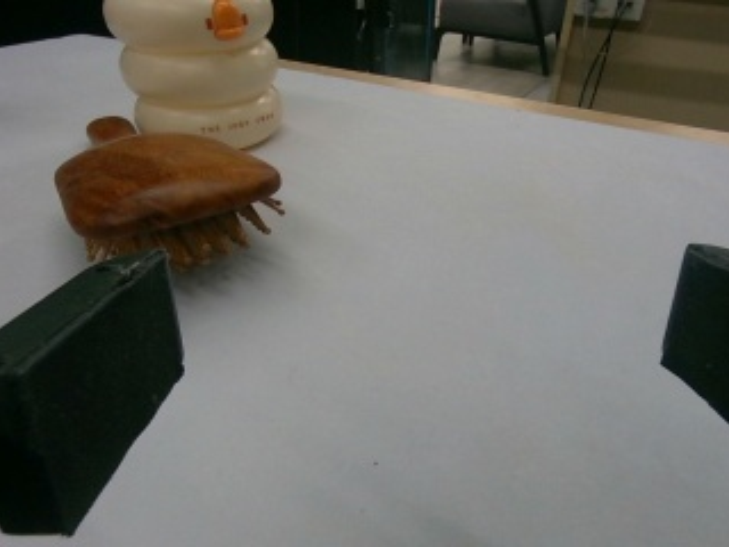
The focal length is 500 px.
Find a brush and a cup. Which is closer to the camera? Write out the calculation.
Brush: pixel (169, 188), depth ≈ 18.7 cm
Cup: pixel (201, 71), depth ≈ 30.3 cm
Depths: 18.7 < 30.3
Closer to the camera: brush
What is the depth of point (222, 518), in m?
0.136
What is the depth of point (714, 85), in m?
1.274
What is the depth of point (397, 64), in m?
2.166
